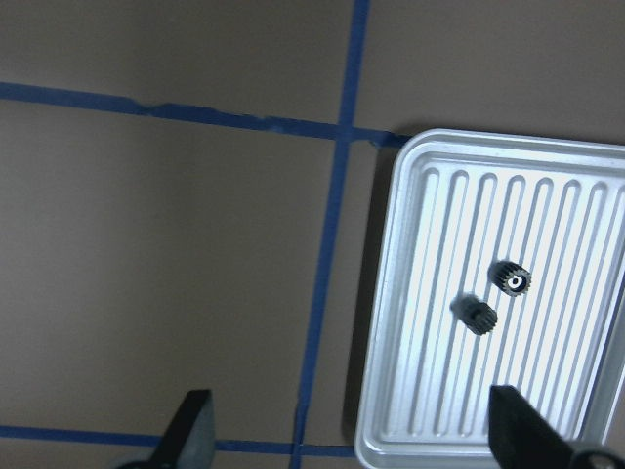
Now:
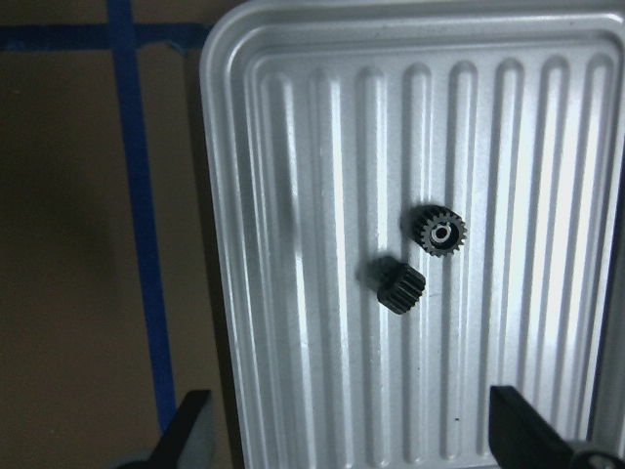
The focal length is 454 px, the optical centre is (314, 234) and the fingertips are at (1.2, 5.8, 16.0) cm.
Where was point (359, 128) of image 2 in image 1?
[475, 208]
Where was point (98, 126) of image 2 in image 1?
[314, 185]
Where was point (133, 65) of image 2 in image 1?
[345, 152]
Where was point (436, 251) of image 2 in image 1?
[510, 293]
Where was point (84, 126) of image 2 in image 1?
[305, 184]
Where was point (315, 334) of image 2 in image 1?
[419, 337]
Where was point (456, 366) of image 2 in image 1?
[504, 374]
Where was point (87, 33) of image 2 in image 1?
[323, 128]
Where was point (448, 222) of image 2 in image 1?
[521, 275]
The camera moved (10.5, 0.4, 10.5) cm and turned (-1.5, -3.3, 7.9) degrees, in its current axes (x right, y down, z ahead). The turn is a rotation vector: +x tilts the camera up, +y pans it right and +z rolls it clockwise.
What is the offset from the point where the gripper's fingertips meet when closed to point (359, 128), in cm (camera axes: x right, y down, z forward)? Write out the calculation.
Same point in image 1: (475, 208)
Lens distortion: small
Without the rotation = (475, 208) rotated by (1.5, 3.3, -7.9) degrees = (499, 171)
Disparity in x = 499 - 359 = 140 px
Pixels from centre = 499 - 314 = 185 px
Depth = (focal length · move right - pixels from centre · move ahead) / disparity = (454 · 10.5 - 185 · 10.5) / 140 = (4767 - 1942.5) / 140 = 2824.5 / 140 = 20.2 cm
Right of the camera = (x - centre x) · depth / focal length = (359 - 314) · 20.2 / 454 = 2.0 cm
Down from the camera = (y - centre y) · depth / focal length = (128 - 234) · 20.2 / 454 = -4.7 cm
From the fingertips = (right, down, depth) - fingertips = (2.0, -4.7, 20.2) - (1.2, 5.8, 16.0) = (0.8, -10.5, 4.2) cm
If I closed now, would that point be between the fingertips? no
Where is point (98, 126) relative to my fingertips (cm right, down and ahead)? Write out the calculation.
Same point in image 1: (314, 185)
Lens distortion: small
Without the rotation = (314, 185) rotated by (1.5, 3.3, -7.9) degrees = (333, 172)
Disparity in x = 333 - 98 = 235 px
Pixels from centre = 333 - 314 = 19 px
Depth = (focal length · move right - pixels from centre · move ahead) / disparity = (454 · 10.5 - 19 · 10.5) / 235 = (4767 - 199.5) / 235 = 4567.5 / 235 = 19.4 cm
Right of the camera = (x - centre x) · depth / focal length = (98 - 314) · 19.4 / 454 = -9.2 cm
Down from the camera = (y - centre y) · depth / focal length = (126 - 234) · 19.4 / 454 = -4.6 cm
From the fingertips = (right, down, depth) - fingertips = (-9.2, -4.6, 19.4) - (1.2, 5.8, 16.0) = (-10.4, -10.4, 3.4) cm
If I closed now, would that point be between the fingertips? no
